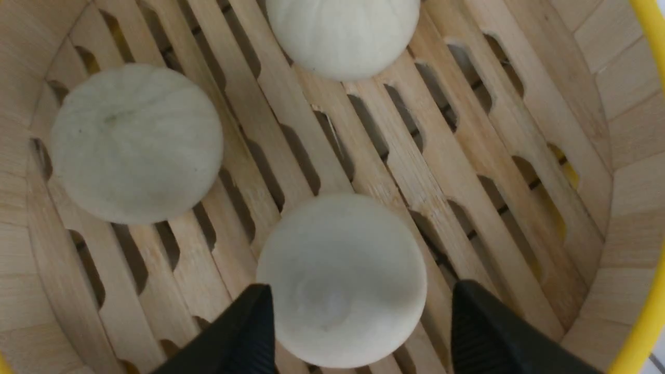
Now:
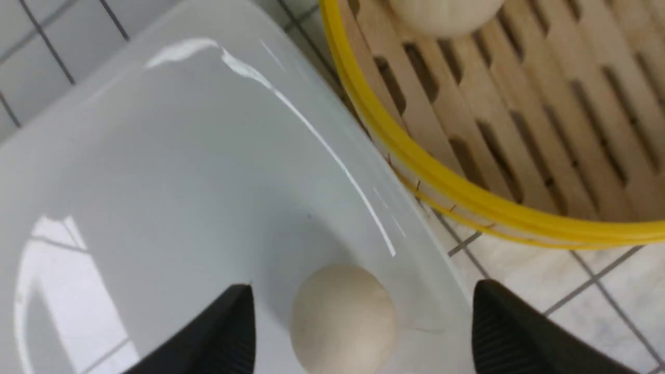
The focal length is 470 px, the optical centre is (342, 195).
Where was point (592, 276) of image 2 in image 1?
out of view
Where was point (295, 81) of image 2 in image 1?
out of view
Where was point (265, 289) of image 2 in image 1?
out of view
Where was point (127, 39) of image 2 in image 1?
out of view
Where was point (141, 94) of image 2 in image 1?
out of view
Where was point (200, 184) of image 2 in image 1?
out of view
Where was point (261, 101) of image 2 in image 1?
out of view
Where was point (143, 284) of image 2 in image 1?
out of view
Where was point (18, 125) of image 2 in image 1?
out of view
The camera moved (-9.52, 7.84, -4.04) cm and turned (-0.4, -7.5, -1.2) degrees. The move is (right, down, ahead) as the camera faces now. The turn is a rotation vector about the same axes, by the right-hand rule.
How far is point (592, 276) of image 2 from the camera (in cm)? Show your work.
In image 1: out of view, so can't triangulate
Depth: about 23.7 cm
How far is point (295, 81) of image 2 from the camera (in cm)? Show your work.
In image 1: out of view, so can't triangulate
Depth: about 25.1 cm
